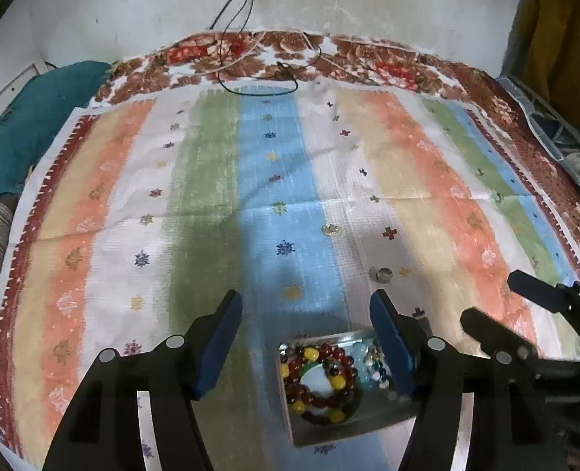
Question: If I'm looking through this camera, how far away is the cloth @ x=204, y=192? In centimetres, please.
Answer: 35 cm

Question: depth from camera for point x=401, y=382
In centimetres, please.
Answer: 7 cm

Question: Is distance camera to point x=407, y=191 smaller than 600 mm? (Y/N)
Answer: Y

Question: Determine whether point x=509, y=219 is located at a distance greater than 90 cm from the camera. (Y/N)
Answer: N

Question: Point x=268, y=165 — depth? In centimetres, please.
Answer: 38 cm

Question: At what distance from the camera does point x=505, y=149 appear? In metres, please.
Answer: 0.54 m

